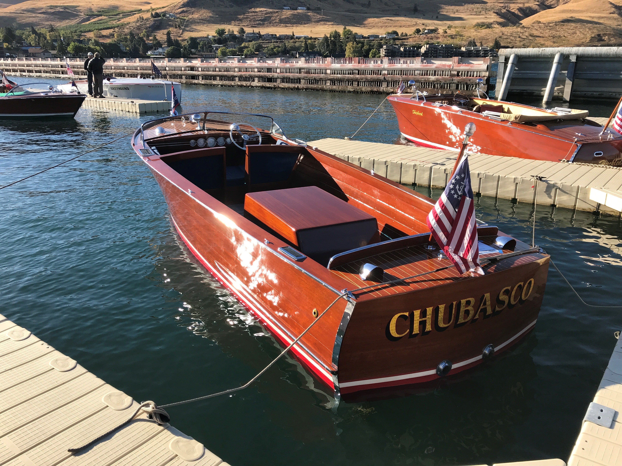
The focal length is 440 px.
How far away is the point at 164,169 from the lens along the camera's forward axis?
7.61m

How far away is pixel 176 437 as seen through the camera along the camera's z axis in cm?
371

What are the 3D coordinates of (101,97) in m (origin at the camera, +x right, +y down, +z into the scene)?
(-13.88, -9.01, 29.31)

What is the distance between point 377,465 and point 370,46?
7352 centimetres

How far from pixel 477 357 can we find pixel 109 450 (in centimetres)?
370

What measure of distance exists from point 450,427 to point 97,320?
15.6 feet

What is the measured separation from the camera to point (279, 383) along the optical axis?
5.00m

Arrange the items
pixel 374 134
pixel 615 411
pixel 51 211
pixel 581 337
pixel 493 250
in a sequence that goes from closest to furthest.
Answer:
pixel 615 411
pixel 493 250
pixel 581 337
pixel 51 211
pixel 374 134

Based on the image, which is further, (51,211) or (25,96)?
(25,96)

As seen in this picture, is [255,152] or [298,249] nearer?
[298,249]

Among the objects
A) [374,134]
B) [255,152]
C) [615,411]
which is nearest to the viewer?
[615,411]

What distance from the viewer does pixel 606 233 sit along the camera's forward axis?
30.2 ft

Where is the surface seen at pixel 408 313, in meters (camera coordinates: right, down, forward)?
(0.92, 0.76, 4.18)

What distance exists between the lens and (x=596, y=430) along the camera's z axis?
12.5 feet

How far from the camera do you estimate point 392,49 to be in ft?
203

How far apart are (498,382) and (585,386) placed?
3.14 feet

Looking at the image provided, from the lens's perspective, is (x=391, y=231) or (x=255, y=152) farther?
(x=255, y=152)

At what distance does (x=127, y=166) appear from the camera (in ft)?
47.4

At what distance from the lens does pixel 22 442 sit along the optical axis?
11.7 ft

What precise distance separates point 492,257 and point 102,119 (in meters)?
24.2

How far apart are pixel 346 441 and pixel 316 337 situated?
102cm

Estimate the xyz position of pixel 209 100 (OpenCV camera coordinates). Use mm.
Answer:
(-7721, -10051, 33625)

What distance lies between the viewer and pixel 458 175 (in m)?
4.09
